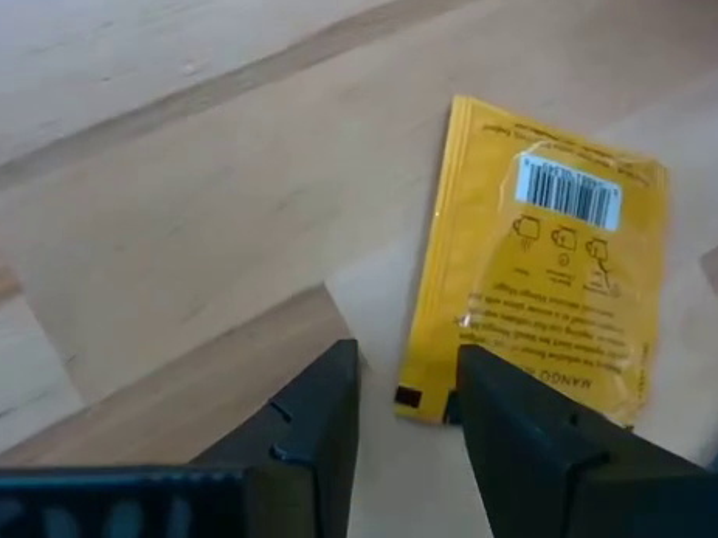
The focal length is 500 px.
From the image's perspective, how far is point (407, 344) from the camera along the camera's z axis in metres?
0.111

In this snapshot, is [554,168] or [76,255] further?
[554,168]

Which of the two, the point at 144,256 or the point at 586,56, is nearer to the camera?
the point at 144,256

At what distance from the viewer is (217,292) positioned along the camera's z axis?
10.3 cm

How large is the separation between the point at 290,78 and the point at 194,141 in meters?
0.025

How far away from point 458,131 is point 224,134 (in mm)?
53

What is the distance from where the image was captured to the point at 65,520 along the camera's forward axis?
0.118ft

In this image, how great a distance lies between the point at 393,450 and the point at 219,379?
0.041m

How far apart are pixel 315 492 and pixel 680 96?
0.142 meters

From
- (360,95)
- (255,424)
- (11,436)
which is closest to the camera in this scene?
(255,424)

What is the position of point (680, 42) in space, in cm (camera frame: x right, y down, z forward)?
(9.0, -6.4, 13.9)

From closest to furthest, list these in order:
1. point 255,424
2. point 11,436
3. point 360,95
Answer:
point 255,424
point 11,436
point 360,95

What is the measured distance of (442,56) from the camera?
12.0 centimetres

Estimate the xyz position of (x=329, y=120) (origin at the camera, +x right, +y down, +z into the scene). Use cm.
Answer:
(-0.7, -3.3, 11.2)

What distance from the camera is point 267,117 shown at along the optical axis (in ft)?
0.357

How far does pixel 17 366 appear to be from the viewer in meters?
0.094

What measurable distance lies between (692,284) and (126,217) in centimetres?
14.1

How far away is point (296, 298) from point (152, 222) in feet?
0.108

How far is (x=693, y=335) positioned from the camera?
0.132 metres

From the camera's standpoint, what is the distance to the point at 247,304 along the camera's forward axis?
0.105 meters

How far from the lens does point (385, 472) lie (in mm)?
109

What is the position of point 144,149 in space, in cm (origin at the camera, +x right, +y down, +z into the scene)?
(-4.3, -2.4, 10.2)

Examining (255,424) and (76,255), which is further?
(76,255)
